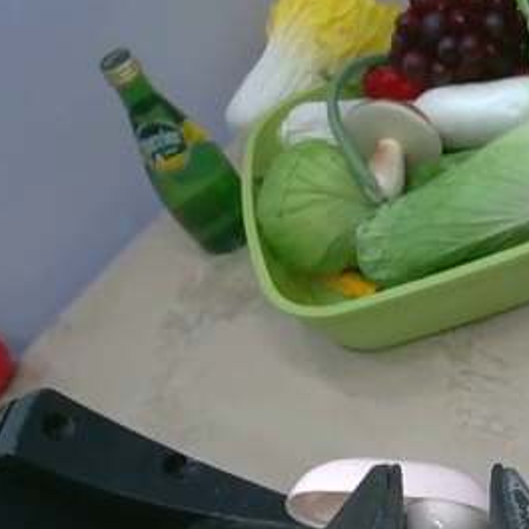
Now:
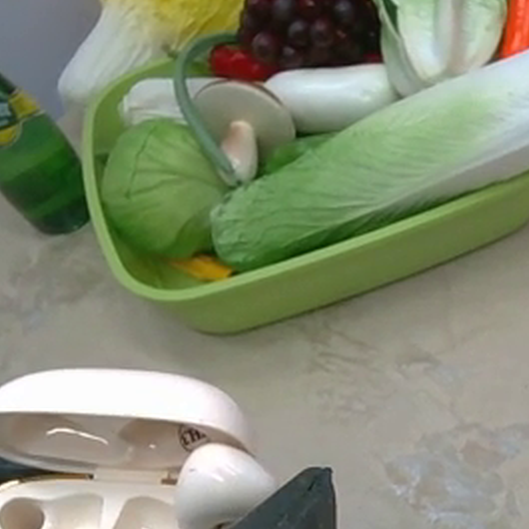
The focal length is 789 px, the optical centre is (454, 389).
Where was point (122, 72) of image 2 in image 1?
[284, 98]
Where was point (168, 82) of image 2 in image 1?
[322, 105]
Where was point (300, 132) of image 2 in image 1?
[447, 148]
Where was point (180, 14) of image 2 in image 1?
[339, 40]
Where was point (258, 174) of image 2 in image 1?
[403, 191]
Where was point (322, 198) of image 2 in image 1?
[464, 214]
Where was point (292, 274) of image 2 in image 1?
[433, 291]
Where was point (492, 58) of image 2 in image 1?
out of view
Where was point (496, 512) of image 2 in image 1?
out of view
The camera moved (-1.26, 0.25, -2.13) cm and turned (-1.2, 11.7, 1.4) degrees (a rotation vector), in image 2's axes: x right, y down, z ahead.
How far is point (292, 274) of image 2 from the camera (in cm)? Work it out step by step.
Match in image 1: (433, 291)
Lens distortion: small
Without the rotation = (433, 291) rotated by (1.2, -11.7, -1.4) degrees = (266, 274)
Parallax in x = 266 − 292 = -26 px
Pixels from centre = 266 − 454 = -188 px
Depth = (focal length × move right − pixels from centre × move ahead) / parallax = (789 × (-1.26) − (-188) × (-2.13)) / (-26) = (-994.14 − 400.44) / (-26) = -1394.58 / (-26) = 53.6 cm
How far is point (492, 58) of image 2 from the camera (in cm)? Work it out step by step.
Match in image 1: out of view, so can't triangulate
Estimated depth ≈ 57.9 cm
